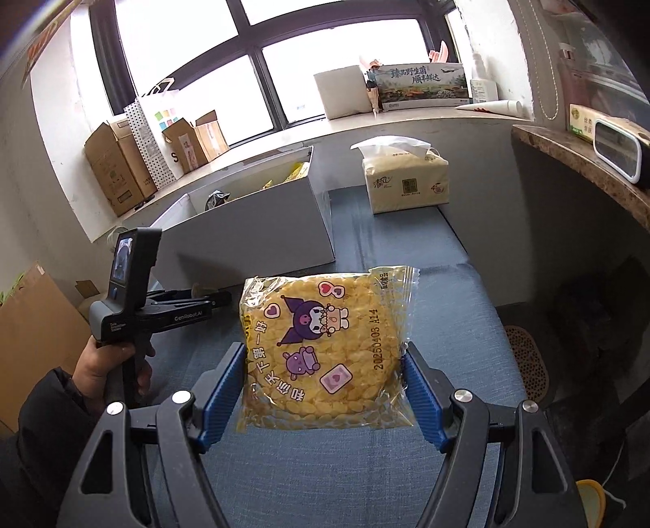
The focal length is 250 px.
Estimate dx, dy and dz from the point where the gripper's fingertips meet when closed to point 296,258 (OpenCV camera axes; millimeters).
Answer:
(-32, -66, 194)

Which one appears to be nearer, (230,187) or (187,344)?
(187,344)

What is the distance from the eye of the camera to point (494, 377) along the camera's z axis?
0.510 ft

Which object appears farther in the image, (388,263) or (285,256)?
(285,256)

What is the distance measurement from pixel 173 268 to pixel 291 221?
20.0 cm

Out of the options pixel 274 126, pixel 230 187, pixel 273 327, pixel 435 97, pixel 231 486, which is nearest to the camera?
pixel 273 327

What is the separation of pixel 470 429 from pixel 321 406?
63 mm

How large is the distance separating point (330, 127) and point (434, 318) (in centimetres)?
51.1

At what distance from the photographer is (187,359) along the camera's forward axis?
266 millimetres

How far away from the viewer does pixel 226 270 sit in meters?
0.335

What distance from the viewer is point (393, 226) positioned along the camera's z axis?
35.4 cm

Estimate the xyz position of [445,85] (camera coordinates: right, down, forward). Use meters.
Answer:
(0.389, -0.608, 0.524)

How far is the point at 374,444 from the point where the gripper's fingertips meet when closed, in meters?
0.094

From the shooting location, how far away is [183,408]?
0.065m

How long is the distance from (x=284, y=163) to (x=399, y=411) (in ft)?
1.453

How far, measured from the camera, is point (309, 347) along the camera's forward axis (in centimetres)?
11.0

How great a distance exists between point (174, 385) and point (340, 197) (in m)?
0.435

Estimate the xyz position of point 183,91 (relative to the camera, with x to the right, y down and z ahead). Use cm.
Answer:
(-63.1, -87.5, 76.7)

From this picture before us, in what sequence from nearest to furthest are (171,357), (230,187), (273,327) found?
(273,327), (171,357), (230,187)

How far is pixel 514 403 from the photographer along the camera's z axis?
0.435 ft

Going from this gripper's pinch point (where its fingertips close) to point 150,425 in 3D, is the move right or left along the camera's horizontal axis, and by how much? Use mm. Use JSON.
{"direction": "left", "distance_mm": 57}

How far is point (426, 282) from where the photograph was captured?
0.832 feet

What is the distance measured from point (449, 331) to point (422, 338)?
0.086 ft

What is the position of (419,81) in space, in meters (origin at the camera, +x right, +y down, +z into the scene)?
(0.301, -0.608, 0.533)

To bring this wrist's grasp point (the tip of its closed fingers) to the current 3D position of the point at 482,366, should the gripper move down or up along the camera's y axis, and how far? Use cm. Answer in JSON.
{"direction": "down", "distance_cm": 3.4}

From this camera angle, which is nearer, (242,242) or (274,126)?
(242,242)

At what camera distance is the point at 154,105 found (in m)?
0.621
